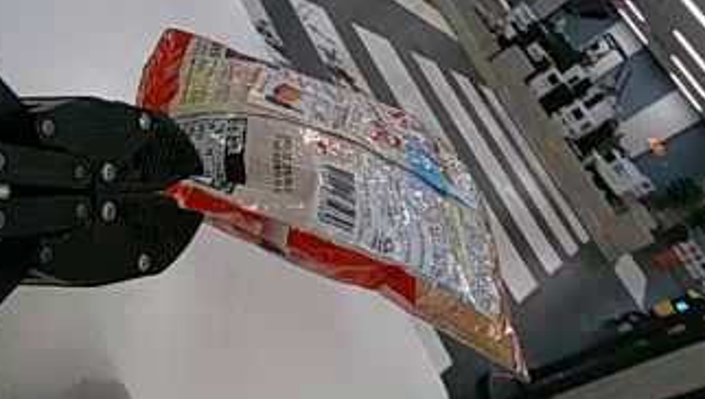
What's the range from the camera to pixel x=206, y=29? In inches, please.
Pixel x=206, y=29 sits about 21.9 in away.
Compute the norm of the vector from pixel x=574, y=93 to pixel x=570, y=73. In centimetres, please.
I'd say 86.1 cm.
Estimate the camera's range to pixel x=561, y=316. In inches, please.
The camera is 131.6 in from pixel x=561, y=316.
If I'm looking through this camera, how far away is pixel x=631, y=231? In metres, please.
It's about 5.720 m away.
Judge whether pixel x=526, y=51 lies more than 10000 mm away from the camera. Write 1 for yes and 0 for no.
0
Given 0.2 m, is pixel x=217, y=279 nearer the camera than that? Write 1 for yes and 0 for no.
0
